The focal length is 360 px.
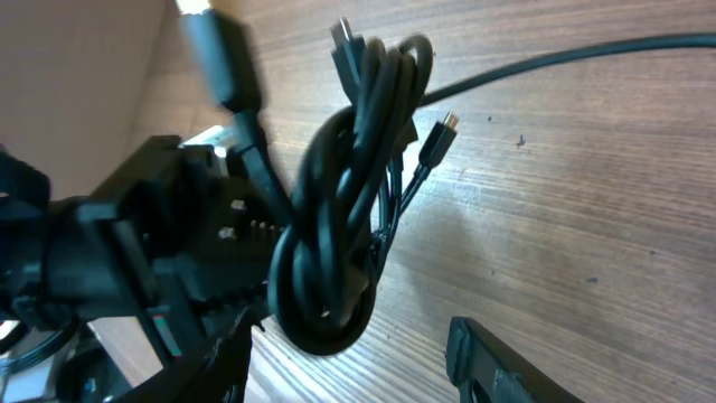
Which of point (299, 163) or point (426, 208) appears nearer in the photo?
point (426, 208)

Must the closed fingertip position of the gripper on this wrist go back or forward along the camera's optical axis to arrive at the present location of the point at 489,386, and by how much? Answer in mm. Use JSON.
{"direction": "back", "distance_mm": 23}

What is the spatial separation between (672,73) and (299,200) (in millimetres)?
259

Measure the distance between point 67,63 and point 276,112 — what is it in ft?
1.603

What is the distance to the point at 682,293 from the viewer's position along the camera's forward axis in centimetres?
20.2

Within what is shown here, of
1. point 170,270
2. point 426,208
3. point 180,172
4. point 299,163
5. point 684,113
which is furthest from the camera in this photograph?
point 299,163

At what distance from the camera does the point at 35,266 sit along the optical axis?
0.478 ft

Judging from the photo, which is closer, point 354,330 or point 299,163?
point 354,330

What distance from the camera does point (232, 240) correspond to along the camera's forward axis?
0.496 ft

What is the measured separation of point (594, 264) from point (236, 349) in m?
0.232

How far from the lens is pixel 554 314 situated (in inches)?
9.33

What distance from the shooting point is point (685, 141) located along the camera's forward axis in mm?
213

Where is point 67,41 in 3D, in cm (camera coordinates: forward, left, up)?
(64.9, 51.8, 28.6)

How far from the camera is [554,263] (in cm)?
24.2

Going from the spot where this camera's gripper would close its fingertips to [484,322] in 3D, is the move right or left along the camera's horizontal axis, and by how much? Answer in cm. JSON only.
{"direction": "right", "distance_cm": 9.5}

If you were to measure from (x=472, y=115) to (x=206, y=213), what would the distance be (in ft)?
0.739

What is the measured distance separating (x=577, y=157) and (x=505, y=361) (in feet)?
0.734

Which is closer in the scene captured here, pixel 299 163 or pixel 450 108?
pixel 450 108

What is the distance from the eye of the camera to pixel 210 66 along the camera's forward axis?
71 mm

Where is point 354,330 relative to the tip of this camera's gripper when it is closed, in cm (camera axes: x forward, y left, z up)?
(1.9, 0.0, -0.6)

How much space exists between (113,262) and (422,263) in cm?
22.3

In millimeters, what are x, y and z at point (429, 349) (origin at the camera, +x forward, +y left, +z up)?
(284, -59, -117)

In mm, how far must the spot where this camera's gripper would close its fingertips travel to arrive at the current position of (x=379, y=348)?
236

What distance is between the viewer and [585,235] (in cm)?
23.4

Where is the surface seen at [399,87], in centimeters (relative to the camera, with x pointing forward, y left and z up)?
(11.7, -1.5, 3.6)

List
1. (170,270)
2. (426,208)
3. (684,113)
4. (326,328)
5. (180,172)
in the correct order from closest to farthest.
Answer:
(326,328), (170,270), (180,172), (684,113), (426,208)

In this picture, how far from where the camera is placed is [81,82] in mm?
675
